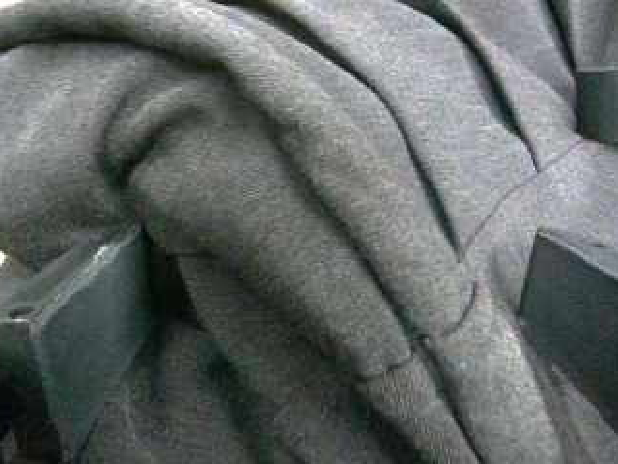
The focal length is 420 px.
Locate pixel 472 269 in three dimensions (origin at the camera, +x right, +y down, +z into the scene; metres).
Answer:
(0.037, 0.008, 0.095)

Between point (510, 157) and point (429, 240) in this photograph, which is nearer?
point (429, 240)

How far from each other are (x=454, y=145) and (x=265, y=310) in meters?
0.058

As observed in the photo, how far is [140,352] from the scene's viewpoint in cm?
8.9

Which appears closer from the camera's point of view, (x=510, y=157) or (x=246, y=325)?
(x=246, y=325)

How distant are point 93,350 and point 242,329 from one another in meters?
0.028

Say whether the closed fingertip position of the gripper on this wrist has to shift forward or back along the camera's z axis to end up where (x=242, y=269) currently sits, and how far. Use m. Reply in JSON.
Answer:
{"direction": "back", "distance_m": 0.032}

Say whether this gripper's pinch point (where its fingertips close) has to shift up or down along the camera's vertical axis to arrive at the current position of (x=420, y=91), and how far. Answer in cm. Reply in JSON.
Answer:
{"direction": "up", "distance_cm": 4.0}

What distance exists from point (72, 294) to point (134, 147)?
31mm

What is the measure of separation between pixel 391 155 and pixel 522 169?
0.171 feet

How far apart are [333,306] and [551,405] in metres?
0.054

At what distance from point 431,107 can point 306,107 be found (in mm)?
37

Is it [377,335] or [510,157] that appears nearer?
[377,335]

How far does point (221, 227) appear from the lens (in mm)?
79

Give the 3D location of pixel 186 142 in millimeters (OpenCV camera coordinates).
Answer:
(-24, -18, 81)

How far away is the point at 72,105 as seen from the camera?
0.266ft

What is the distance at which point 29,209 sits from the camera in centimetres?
8.1

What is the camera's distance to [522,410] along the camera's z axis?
0.273 feet

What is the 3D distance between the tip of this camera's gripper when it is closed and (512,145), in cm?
5.8

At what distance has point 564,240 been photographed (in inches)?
3.47

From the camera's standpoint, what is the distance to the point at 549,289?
91 mm

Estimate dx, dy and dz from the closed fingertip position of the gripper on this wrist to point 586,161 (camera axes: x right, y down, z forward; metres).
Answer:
(0.079, -0.029, 0.017)

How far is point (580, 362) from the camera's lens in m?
0.084

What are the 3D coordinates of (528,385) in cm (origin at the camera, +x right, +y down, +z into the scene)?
(4.5, 3.1, 8.6)

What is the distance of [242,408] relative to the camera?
8.6 cm
